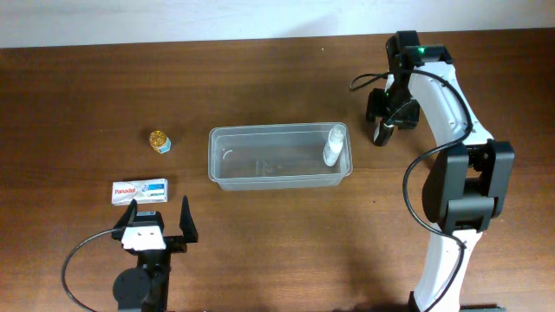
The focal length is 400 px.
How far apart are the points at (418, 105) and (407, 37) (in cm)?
15.7
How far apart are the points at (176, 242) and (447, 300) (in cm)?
46.9
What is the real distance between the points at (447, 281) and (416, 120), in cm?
33.7
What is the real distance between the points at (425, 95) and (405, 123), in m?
0.204
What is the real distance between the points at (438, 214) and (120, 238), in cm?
54.1
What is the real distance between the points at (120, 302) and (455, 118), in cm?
55.9
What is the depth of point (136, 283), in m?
0.599
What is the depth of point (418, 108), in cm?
83.6
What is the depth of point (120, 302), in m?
0.587
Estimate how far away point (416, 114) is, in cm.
83.1
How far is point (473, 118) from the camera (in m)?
0.568
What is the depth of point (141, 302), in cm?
58.6
